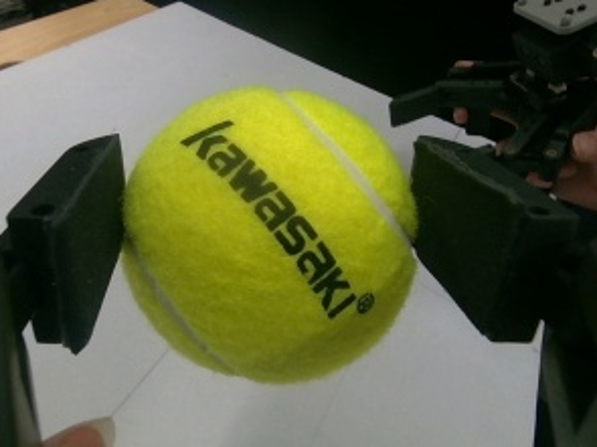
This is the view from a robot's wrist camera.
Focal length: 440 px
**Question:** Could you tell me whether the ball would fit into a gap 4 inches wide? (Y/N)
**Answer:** Y

